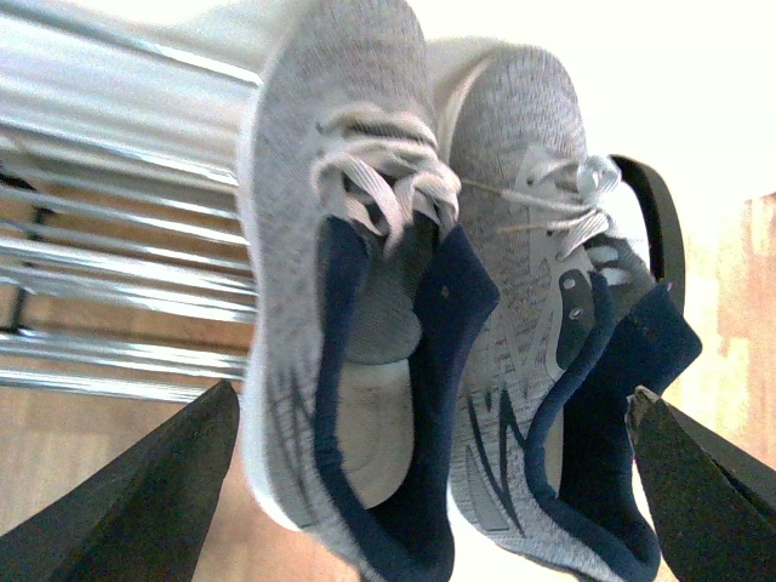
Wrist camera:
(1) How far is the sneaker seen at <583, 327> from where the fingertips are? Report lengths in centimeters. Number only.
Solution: 9.4
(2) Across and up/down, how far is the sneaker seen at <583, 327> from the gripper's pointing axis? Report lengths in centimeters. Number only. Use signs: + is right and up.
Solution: (6.1, -2.6)
